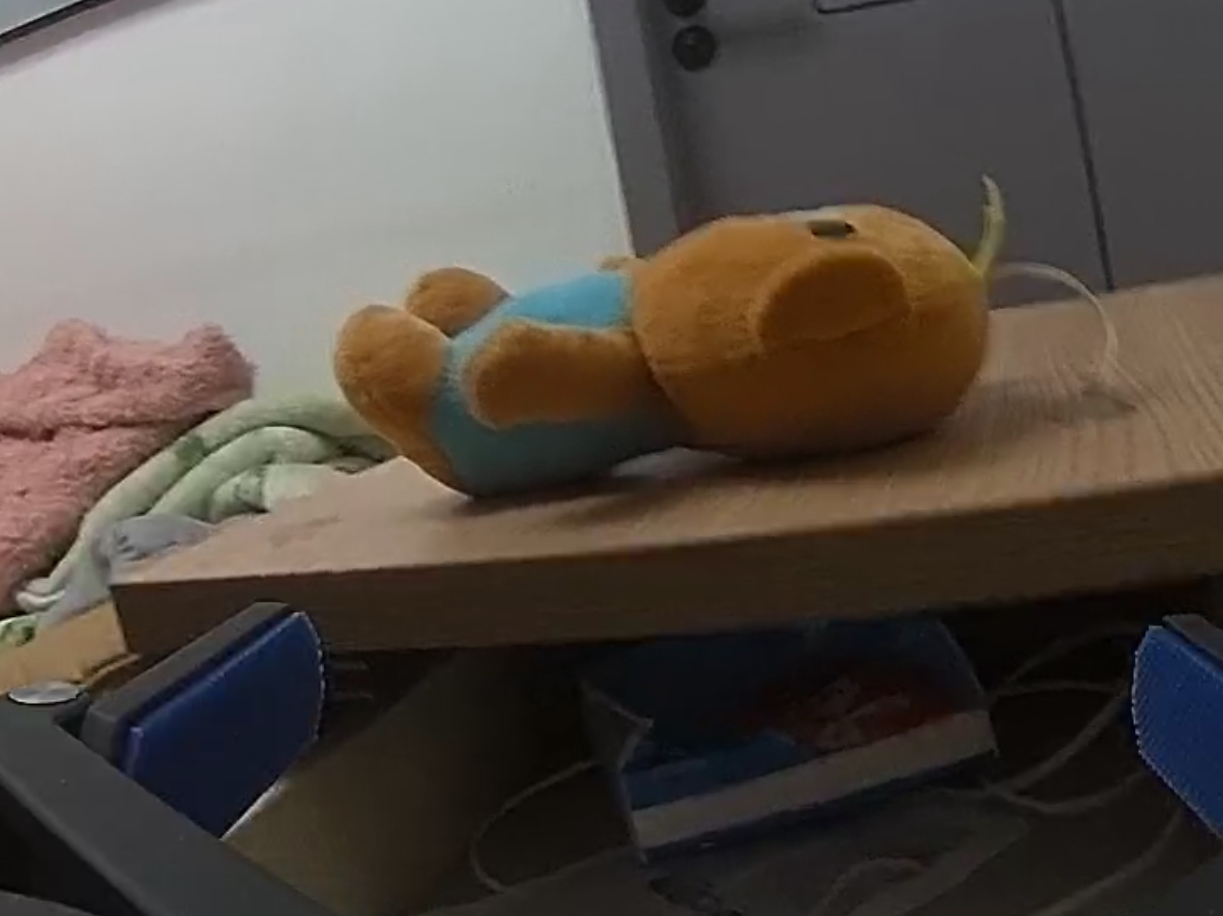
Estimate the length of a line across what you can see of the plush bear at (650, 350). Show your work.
Actual span ~ 20.1 cm
Opposite edges: (343, 390), (987, 308)
Span in the image = sqrt((987 - 343)**2 + (390 - 308)**2) = 649 px
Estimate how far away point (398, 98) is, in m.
1.478
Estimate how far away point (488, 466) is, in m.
0.391
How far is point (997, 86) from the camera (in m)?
1.403
